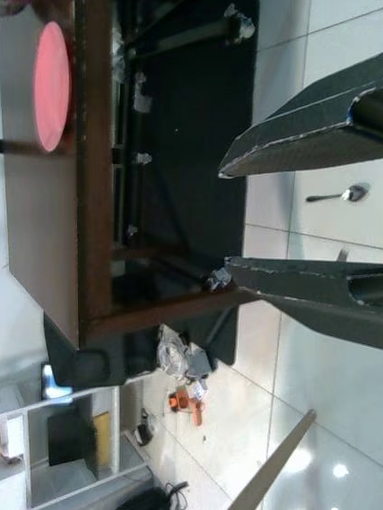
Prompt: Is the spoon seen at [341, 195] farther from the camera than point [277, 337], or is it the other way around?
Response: point [277, 337]

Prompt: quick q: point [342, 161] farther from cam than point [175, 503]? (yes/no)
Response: no

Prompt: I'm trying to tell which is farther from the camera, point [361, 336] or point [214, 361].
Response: point [214, 361]

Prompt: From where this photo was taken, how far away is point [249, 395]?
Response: approx. 1201 millimetres

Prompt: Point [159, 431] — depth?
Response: approx. 1712 millimetres

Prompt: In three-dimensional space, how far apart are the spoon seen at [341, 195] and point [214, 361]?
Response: approx. 747 millimetres

